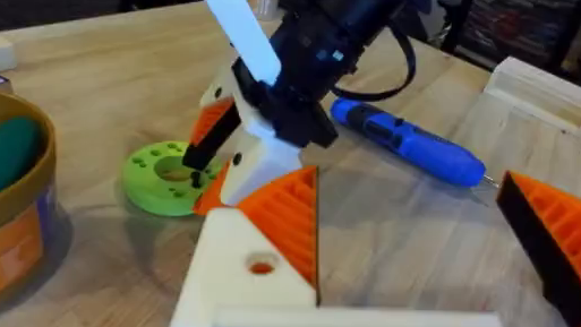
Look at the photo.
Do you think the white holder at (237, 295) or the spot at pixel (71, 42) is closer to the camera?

The white holder at (237, 295)

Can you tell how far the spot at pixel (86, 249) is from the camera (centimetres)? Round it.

32 centimetres

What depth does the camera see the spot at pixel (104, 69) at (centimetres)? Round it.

54 centimetres

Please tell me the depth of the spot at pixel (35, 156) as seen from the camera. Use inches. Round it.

11 inches

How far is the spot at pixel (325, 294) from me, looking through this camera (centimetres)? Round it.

33 centimetres

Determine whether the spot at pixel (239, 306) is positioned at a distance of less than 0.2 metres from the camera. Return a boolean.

True

